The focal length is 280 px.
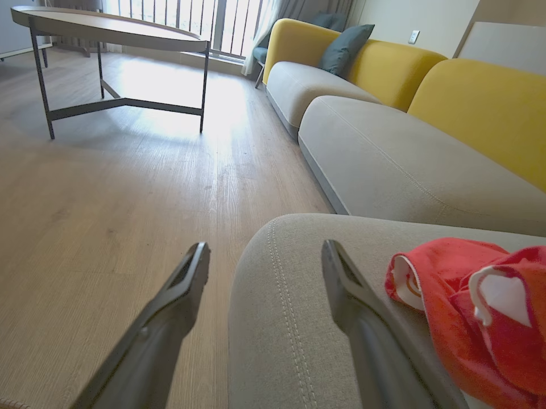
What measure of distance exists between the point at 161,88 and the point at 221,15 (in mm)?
1538

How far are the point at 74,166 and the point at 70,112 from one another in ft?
1.064

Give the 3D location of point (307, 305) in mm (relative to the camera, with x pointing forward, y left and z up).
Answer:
(293, -36, -106)

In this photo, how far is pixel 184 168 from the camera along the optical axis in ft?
3.876

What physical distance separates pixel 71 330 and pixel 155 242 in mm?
301

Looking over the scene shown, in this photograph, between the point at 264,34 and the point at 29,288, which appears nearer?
the point at 29,288

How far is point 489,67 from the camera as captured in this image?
113.8cm

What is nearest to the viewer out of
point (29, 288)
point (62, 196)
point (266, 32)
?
point (29, 288)

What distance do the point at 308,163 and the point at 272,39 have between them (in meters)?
1.639

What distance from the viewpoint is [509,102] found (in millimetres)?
1002

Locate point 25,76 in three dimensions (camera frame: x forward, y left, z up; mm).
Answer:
(1732, 1636, 846)

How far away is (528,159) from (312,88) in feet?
3.341

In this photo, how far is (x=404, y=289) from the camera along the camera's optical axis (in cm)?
27.6

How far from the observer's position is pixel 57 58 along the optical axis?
7.349 ft

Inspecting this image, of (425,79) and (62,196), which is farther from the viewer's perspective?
(425,79)

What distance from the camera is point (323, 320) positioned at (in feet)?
0.907

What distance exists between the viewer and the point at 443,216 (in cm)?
59.9

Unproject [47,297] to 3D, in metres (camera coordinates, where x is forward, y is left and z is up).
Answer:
(0.591, 0.499, -0.208)

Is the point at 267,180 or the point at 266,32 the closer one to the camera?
the point at 267,180

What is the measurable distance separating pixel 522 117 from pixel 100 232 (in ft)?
4.615

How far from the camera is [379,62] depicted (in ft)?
5.903

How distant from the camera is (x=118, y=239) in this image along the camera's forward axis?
779 millimetres

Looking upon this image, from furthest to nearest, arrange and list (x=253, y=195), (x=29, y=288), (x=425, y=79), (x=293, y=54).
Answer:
(x=293, y=54) > (x=425, y=79) > (x=253, y=195) > (x=29, y=288)
